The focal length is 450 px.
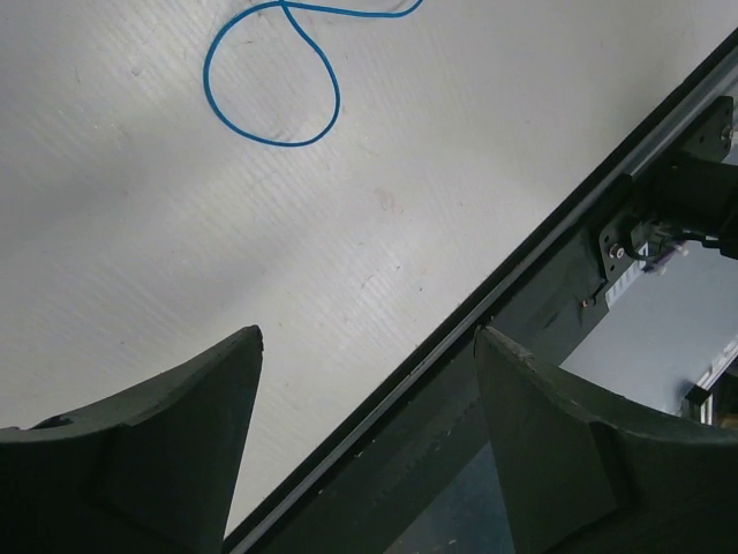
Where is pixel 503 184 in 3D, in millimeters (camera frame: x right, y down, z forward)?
(94, -71, 314)

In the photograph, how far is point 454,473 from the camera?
0.441 m

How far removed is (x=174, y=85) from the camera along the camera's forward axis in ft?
0.617

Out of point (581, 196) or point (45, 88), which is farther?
point (581, 196)

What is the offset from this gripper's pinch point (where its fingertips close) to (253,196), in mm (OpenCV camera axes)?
(-55, -62, 76)

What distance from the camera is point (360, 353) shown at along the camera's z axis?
0.312 m

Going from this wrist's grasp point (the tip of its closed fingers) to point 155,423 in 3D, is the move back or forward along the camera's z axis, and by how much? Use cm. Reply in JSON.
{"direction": "back", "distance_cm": 7.0}

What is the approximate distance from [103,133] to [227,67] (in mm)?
58

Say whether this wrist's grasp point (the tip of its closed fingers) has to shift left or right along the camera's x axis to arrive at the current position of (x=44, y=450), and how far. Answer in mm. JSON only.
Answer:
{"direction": "left", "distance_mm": 36}

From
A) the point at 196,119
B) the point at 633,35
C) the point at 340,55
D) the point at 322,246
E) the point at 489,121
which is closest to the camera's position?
the point at 196,119

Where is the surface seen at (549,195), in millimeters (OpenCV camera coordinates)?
(139, -71, 348)

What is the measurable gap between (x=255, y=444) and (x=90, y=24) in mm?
240

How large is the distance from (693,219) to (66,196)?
44.9 cm

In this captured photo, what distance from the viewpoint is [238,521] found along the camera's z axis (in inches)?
12.63

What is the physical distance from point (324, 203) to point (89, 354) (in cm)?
13.7

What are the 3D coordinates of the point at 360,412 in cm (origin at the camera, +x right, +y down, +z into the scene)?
(-0.5, 9.3, 34.0)

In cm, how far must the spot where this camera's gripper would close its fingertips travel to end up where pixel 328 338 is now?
14.4

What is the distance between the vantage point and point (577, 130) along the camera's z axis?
0.331 metres

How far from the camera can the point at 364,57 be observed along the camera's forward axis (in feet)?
0.735

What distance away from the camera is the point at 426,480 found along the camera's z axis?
1.379ft

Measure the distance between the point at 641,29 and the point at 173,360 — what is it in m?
0.379

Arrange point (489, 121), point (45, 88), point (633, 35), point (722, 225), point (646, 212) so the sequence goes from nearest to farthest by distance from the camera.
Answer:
1. point (45, 88)
2. point (489, 121)
3. point (633, 35)
4. point (722, 225)
5. point (646, 212)

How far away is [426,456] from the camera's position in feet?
1.321

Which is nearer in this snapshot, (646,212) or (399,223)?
(399,223)

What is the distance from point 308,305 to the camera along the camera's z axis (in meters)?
0.272

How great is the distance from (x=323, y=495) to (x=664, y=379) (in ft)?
1.797

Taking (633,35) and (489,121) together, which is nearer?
(489,121)
